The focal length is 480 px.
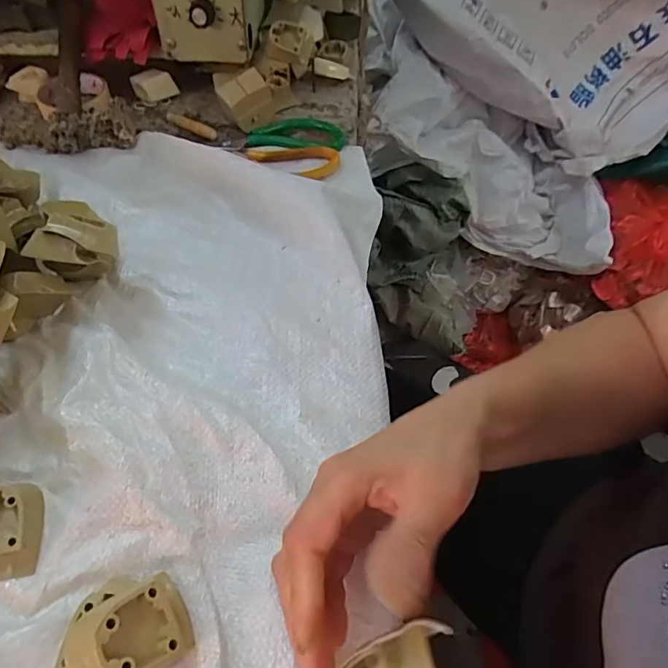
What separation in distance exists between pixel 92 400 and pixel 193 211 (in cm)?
21.6

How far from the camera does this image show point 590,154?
3.456 ft

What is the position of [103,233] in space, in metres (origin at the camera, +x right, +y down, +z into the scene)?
(-0.166, -0.071, 0.332)

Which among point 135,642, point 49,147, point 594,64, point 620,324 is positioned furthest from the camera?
point 594,64

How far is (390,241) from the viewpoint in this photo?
967mm

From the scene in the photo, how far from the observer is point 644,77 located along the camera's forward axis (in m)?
1.141

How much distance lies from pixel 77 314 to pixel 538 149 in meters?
1.046

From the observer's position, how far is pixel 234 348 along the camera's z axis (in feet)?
1.168

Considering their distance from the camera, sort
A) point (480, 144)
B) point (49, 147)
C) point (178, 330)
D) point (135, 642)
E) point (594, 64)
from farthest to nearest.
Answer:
point (594, 64) → point (480, 144) → point (49, 147) → point (178, 330) → point (135, 642)

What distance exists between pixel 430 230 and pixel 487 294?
0.286m

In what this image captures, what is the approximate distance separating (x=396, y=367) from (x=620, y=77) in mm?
800

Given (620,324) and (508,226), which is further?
(508,226)

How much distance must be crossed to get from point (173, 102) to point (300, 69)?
15.8 centimetres

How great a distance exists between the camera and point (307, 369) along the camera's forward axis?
347mm

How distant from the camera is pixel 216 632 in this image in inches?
9.30

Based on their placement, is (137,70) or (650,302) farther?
(137,70)

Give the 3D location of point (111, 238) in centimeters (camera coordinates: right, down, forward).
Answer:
(-16.3, -6.9, 33.8)

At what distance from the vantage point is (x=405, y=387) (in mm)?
1224

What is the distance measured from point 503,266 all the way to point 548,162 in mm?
239

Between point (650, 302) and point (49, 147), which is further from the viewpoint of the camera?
point (49, 147)

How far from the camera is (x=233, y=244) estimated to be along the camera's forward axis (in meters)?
0.420

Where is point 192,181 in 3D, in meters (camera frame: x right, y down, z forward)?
(-0.139, -0.147, 0.460)

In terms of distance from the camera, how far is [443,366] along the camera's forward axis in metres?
1.243
